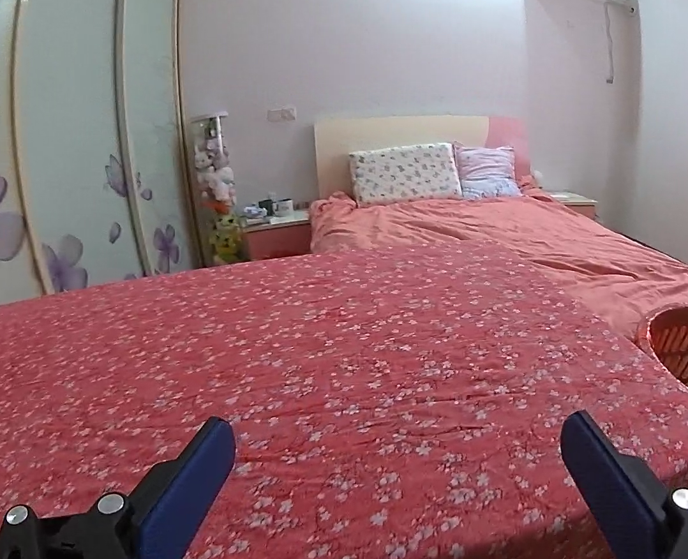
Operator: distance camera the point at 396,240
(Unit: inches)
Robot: roughly 63.6 inches
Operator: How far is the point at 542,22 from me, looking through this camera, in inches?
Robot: roughly 88.0 inches
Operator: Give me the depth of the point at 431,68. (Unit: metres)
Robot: roughly 2.358 metres
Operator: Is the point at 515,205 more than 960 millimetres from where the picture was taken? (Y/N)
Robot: Y
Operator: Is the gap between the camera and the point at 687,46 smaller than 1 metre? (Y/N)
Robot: N
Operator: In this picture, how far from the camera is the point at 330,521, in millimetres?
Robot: roughly 208 millimetres
